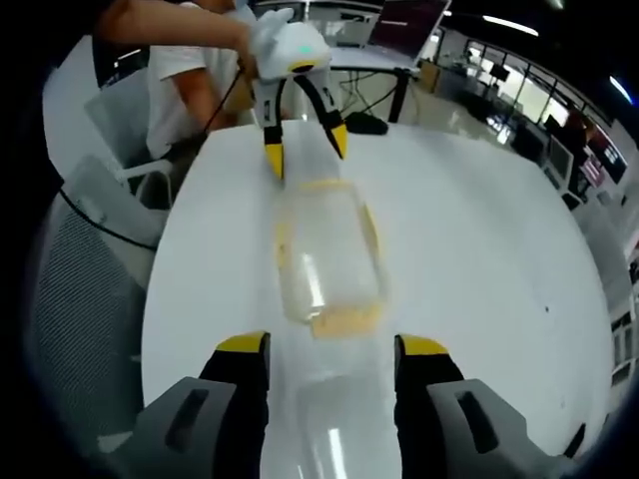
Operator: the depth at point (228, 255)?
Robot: 22.4 centimeters.
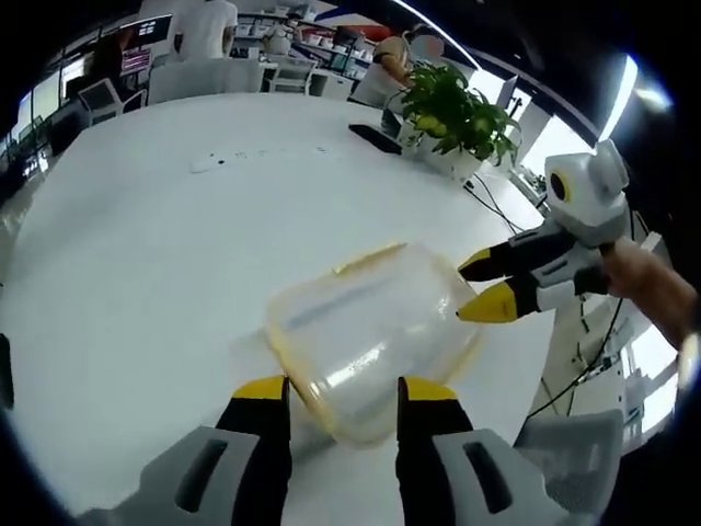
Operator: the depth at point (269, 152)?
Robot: 36.4 centimeters.
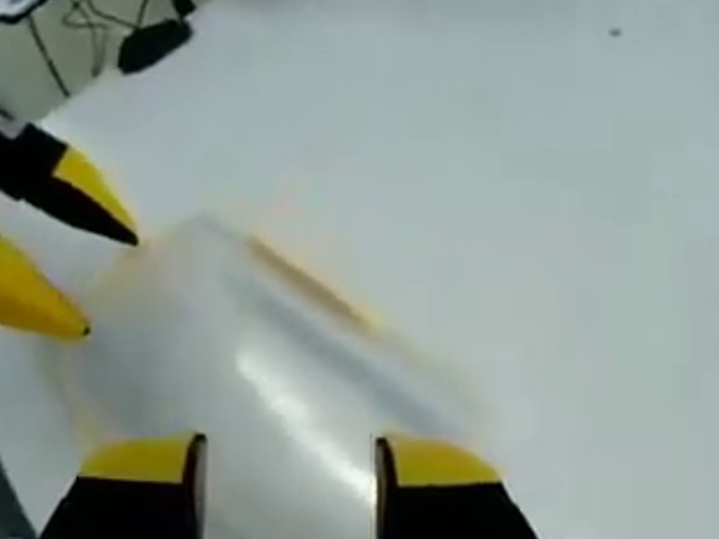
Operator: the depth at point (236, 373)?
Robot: 25.0 centimeters.
